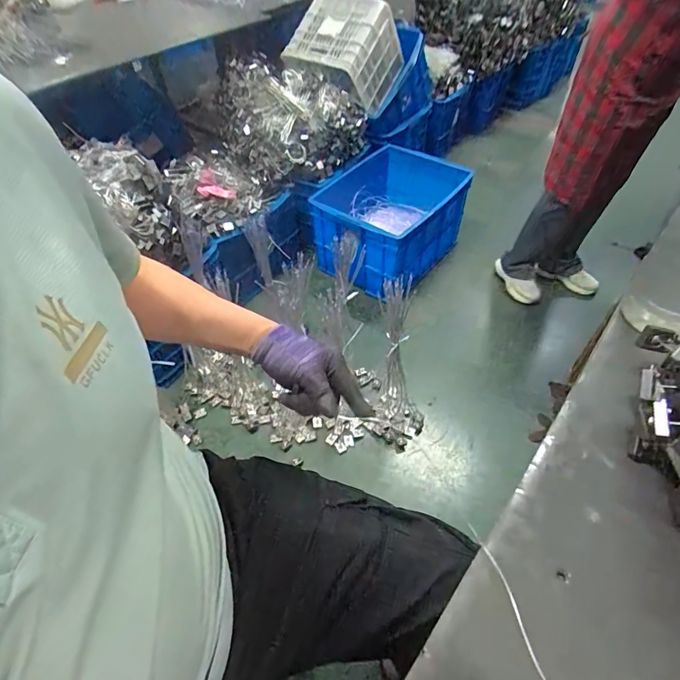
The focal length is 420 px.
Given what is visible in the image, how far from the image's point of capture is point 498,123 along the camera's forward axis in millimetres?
2319

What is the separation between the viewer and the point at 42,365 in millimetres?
195

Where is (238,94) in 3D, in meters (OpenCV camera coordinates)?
(-0.380, -0.918, 1.587)

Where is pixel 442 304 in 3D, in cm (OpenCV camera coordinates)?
(42.6, -14.9, 175.5)

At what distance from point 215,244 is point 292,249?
0.338 m

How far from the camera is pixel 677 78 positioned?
1.043 meters

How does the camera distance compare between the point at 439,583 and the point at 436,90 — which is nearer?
the point at 439,583

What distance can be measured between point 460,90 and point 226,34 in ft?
3.740

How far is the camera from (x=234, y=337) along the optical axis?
0.484 metres

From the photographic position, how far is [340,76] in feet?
5.338

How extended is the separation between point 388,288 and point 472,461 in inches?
23.44

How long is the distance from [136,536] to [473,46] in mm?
2581

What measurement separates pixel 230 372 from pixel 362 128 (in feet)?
3.440

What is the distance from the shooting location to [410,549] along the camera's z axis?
19.19 inches

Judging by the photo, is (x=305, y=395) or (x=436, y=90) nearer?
(x=305, y=395)

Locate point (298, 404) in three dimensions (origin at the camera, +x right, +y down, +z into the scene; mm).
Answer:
(-49, 76, 500)

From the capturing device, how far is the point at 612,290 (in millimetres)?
1526

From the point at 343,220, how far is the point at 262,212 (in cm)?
31.4

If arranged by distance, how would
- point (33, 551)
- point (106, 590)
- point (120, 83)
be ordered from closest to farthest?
1. point (33, 551)
2. point (106, 590)
3. point (120, 83)

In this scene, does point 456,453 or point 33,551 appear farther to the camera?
point 456,453

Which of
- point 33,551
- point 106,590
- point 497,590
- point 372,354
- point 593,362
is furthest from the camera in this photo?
point 372,354

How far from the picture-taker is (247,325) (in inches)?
19.00

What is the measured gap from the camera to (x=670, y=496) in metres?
0.415
